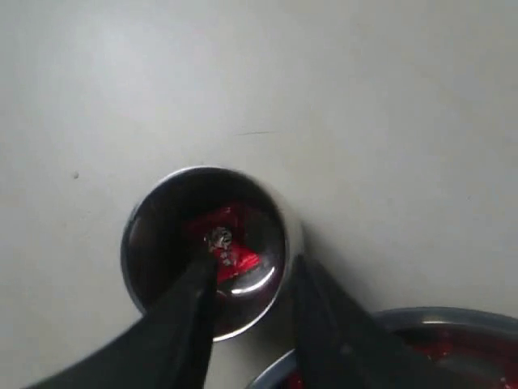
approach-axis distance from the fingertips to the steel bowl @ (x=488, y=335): 3.5 centimeters
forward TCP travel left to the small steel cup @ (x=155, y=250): 4.9 centimeters
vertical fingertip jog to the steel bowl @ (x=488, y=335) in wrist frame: down: 5.1 centimeters
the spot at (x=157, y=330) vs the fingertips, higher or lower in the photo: lower
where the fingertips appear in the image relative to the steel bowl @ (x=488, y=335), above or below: above
